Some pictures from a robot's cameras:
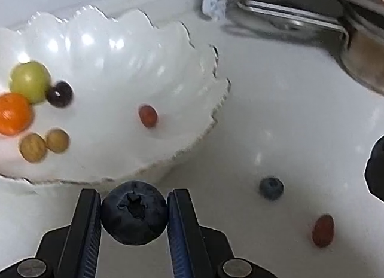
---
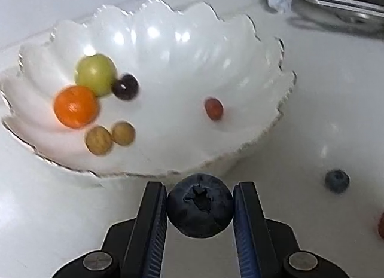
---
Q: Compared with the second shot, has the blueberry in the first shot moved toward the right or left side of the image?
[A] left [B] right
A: A
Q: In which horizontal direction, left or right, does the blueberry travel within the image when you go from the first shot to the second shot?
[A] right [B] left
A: A
